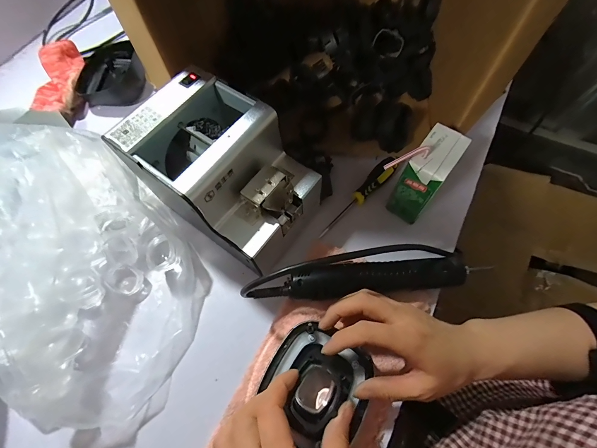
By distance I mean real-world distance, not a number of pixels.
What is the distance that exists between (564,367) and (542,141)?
41.83 inches

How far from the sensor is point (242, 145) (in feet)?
0.921

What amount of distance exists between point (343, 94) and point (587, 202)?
71.8 cm

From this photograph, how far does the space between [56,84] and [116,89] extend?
0.360 ft

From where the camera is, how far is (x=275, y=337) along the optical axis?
13.03 inches

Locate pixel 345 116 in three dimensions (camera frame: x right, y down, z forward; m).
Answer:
(0.069, -0.155, 0.425)

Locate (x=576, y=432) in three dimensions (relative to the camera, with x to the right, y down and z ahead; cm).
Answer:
(19.0, 14.3, 20.0)

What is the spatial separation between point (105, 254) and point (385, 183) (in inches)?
14.69

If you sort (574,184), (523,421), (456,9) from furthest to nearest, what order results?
(574,184) > (456,9) > (523,421)

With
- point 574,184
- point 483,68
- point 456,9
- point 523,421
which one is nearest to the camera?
point 523,421

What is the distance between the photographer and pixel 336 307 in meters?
0.289

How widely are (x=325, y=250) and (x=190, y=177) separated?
0.607 feet

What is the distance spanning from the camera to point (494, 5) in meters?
0.299

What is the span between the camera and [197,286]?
365 millimetres

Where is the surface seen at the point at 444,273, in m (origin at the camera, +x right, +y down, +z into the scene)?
(0.162, 0.055, 0.325)

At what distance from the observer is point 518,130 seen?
1.023m

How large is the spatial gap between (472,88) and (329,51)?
0.243m

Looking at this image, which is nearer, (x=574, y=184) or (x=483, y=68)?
(x=483, y=68)

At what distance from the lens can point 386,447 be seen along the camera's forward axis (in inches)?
11.45

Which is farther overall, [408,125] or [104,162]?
[408,125]

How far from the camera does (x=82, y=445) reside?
0.990 feet

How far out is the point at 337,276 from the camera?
330 mm
